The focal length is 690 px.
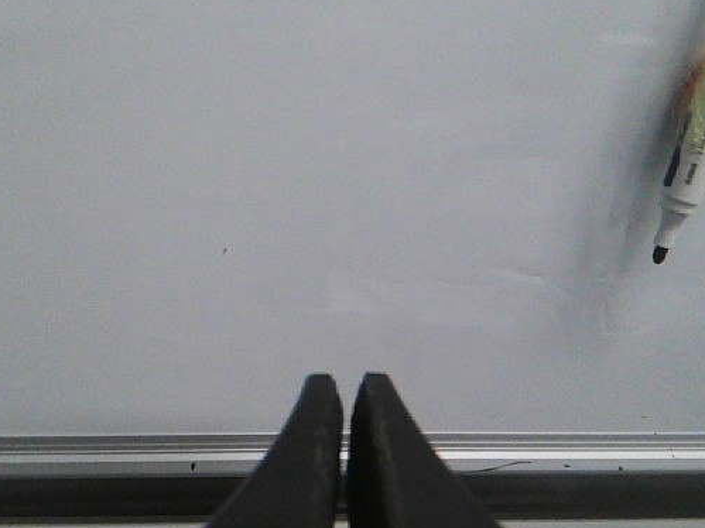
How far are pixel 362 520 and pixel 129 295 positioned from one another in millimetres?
211

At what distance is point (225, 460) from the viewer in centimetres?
31.3

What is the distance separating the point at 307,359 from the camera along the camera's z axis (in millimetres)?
299

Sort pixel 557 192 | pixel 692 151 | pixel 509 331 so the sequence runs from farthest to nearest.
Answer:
1. pixel 509 331
2. pixel 557 192
3. pixel 692 151

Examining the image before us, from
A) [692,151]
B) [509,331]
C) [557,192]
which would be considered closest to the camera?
[692,151]

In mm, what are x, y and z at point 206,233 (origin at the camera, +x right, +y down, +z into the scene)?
(-57, -12, 273)

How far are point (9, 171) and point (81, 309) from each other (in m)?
0.061

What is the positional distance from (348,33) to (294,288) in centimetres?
10.3

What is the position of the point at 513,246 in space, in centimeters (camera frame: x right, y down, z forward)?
(6.6, -0.7, 28.4)

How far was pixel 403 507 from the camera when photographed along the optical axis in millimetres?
77

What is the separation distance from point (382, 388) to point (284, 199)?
17.2 cm

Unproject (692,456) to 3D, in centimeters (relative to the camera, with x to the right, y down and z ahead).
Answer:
(15.5, 8.7, 32.6)

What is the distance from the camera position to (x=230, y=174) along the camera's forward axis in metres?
0.265

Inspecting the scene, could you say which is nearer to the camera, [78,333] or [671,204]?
[671,204]

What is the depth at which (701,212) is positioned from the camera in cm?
28.5

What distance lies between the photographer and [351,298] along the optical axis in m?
0.289

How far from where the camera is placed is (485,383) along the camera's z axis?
0.309m

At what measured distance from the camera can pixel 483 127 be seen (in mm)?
264

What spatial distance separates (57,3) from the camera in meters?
0.238

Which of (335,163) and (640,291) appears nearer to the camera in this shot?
(335,163)

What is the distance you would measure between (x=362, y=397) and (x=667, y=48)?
0.218 m

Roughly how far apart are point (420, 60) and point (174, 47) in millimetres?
89
